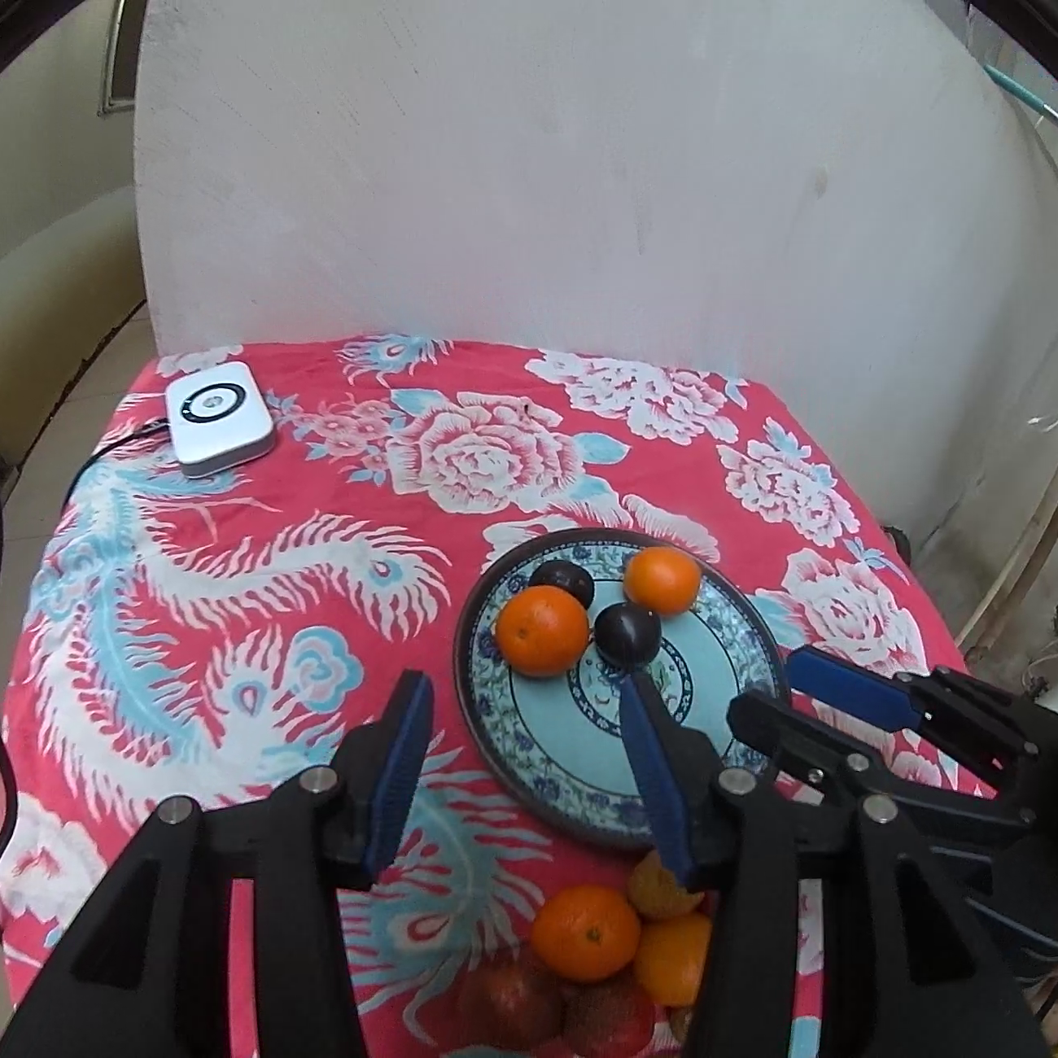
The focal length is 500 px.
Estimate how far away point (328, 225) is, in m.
0.26
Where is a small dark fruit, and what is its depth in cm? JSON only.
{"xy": [564, 574], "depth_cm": 20.2}
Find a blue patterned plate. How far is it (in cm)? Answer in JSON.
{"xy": [550, 736], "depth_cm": 17.7}
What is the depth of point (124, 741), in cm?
13.7
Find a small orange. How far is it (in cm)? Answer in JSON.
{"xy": [586, 927], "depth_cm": 11.6}
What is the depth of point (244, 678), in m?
0.17
